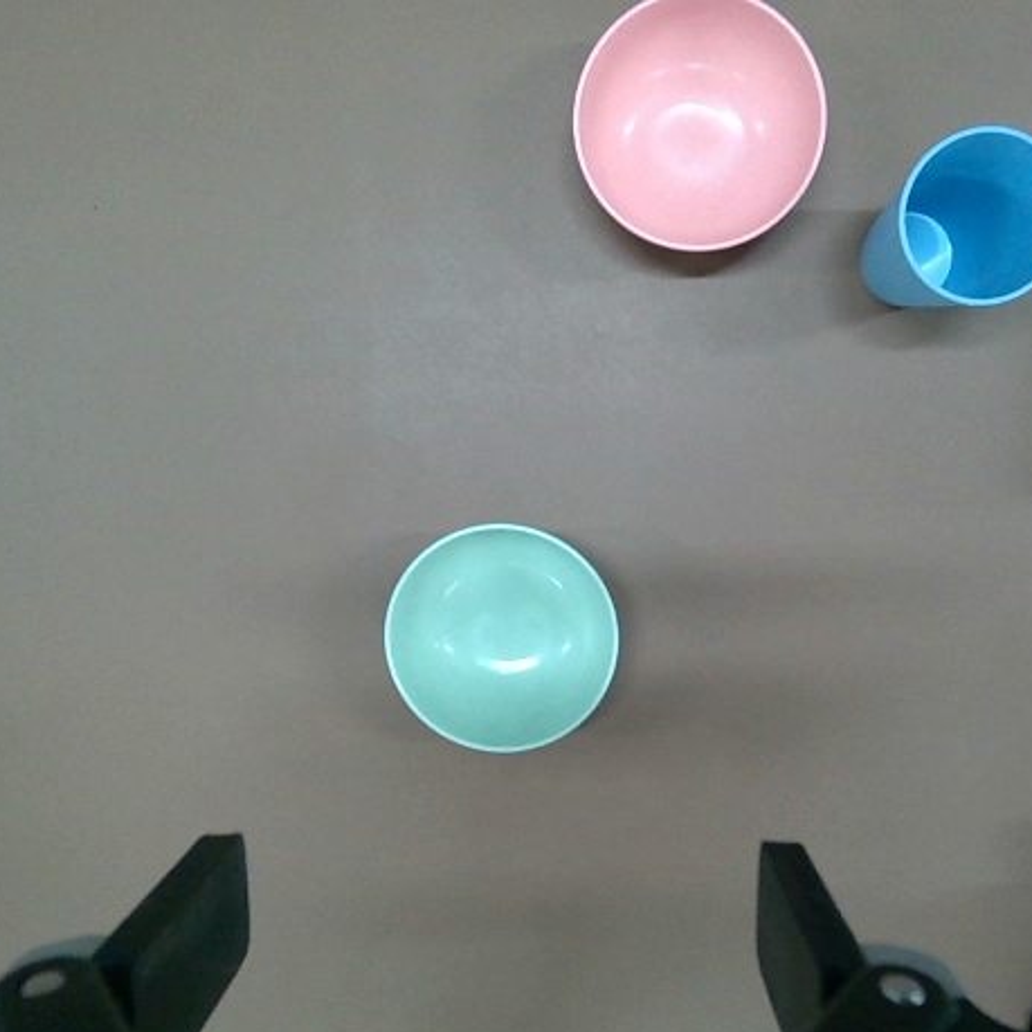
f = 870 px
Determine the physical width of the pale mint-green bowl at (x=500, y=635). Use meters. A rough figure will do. 0.14
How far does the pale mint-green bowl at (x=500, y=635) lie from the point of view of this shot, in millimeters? 553
